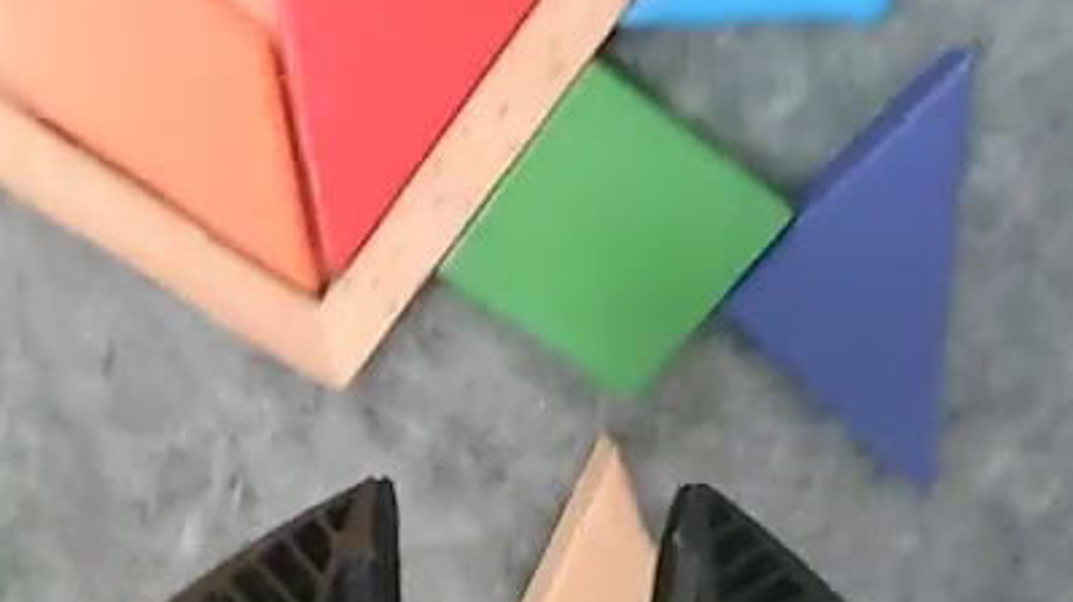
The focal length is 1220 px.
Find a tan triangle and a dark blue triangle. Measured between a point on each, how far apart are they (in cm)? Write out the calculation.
Tan triangle: at (579, 589), depth ≈ 19.2 cm
Dark blue triangle: at (869, 264), depth ≈ 17.5 cm
Offset in the image plane ≈ 6.4 cm
Depth offset = 19.2 - 17.5 = 1.7 cm
Total distance = sqrt(offset in the image plane^2 + depth offset^2) = sqrt(6.4^2 + 1.7^2) = 6.6 cm
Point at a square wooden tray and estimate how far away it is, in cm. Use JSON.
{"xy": [461, 178], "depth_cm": 16.5}
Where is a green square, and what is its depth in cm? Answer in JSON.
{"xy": [614, 221], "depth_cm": 16.8}
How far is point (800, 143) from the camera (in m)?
0.176
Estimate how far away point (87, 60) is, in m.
0.158
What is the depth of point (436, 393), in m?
0.186
